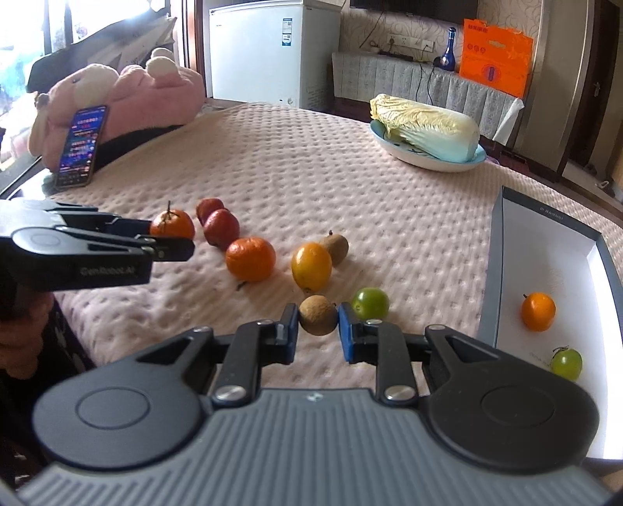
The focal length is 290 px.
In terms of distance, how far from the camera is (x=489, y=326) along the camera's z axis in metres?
0.167

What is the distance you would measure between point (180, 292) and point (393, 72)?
1.784 metres

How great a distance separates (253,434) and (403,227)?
0.278m

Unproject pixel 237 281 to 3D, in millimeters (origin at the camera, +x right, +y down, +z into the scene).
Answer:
(-66, 35, 233)

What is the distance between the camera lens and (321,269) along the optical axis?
0.217 metres

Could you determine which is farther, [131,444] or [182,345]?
[182,345]

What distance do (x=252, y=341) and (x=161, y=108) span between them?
508mm

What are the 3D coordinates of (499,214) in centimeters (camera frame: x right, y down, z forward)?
(20.0, -2.7, 27.1)

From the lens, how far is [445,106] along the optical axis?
147.2 centimetres

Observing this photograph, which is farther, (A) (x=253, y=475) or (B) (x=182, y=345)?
(B) (x=182, y=345)

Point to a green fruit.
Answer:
[567,363]

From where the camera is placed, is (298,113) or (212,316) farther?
(298,113)

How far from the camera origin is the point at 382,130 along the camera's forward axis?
0.474 metres

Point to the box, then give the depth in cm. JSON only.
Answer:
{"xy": [545, 249], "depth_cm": 27.0}

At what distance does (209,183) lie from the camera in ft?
1.147

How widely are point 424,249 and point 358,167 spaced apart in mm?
175

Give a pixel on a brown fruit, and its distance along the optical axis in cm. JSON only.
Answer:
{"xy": [318, 314], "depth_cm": 13.5}

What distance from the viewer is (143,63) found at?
3.018 ft

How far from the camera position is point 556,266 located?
0.251 metres

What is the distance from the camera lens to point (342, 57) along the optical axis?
162.3 cm
